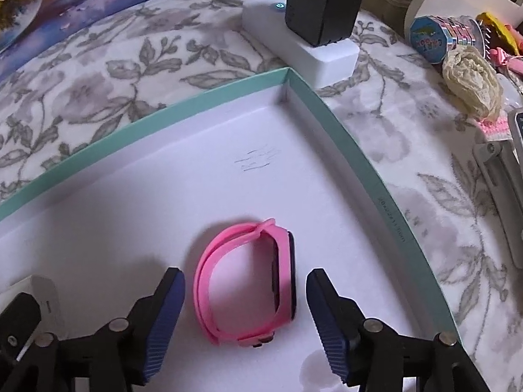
Prompt: Tell me the width of the pink smartwatch in the real world.
Response: 49 mm

Prompt: Need depth of the white charger at (324, 65) from the camera.
Response: 170 mm

Prompt: How far is the pink smartwatch from where the picture was taken?
Response: 135 mm

